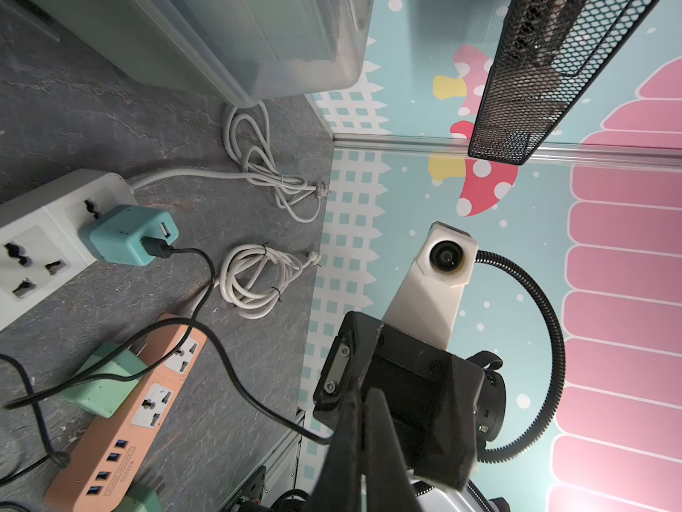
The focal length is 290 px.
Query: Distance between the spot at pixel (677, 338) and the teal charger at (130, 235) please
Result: 39.1in
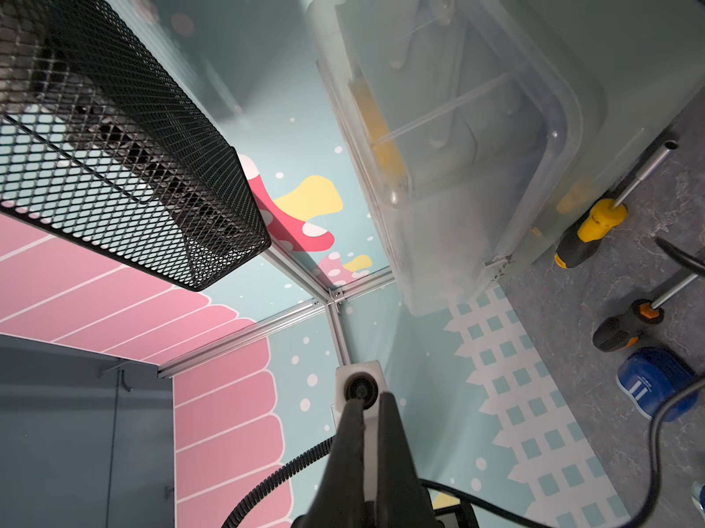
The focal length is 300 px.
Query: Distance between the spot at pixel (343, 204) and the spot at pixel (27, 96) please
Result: 17.1in
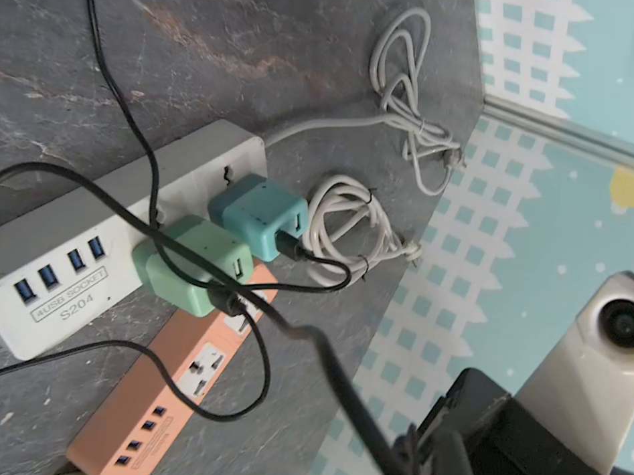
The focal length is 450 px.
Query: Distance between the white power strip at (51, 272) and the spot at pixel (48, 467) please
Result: 6.0in
